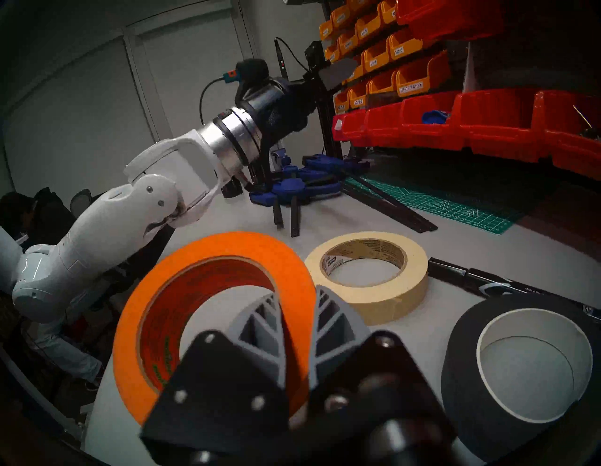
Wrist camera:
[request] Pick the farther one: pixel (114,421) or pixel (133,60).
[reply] pixel (133,60)
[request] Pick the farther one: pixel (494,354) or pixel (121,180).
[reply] pixel (121,180)
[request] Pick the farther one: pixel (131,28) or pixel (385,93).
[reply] pixel (131,28)
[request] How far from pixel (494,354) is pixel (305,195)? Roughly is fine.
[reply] 40 cm
